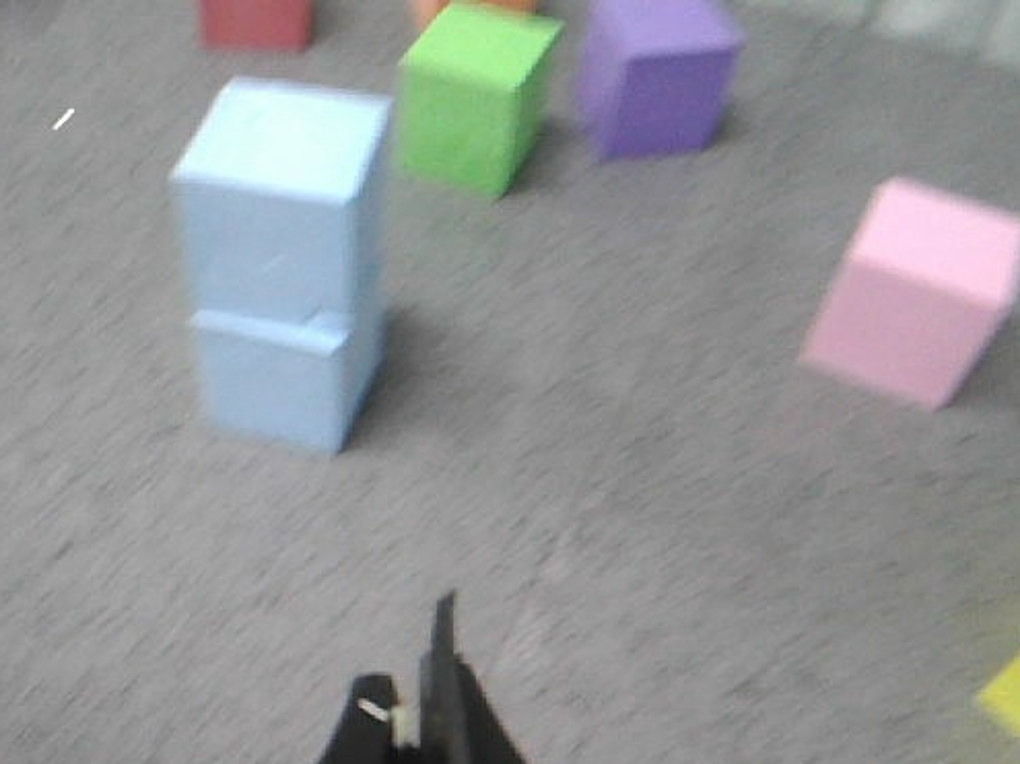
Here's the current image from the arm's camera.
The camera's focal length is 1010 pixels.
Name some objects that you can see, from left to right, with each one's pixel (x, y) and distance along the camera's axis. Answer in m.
1. light blue cube: [279, 190], 0.337 m
2. light blue cube: [306, 384], 0.393 m
3. green cube: [474, 87], 0.491 m
4. purple cube: [654, 77], 0.521 m

